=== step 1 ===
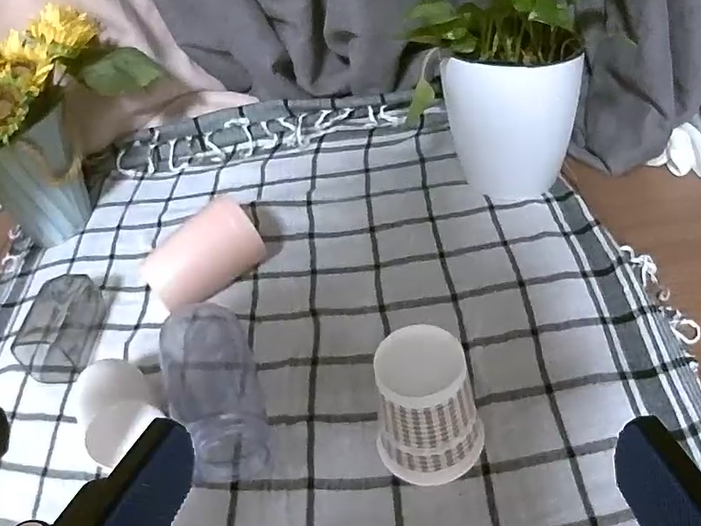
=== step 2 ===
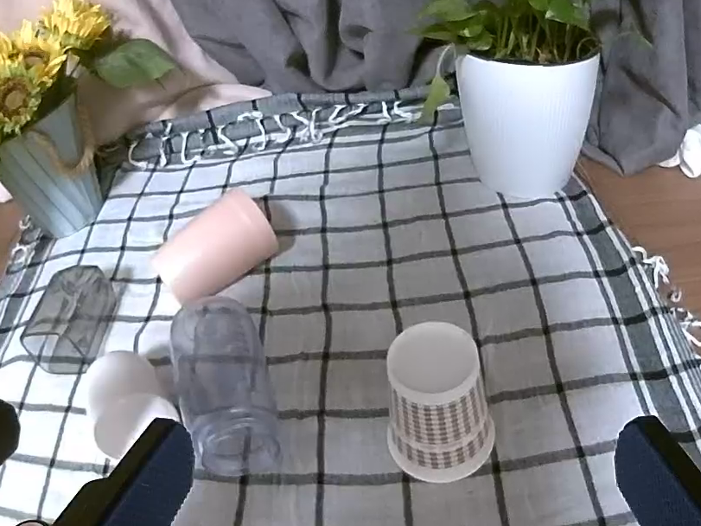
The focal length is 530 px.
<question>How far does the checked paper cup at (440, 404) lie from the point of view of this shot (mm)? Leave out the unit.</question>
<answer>283</answer>
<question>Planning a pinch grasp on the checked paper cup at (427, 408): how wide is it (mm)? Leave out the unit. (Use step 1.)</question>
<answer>55</answer>
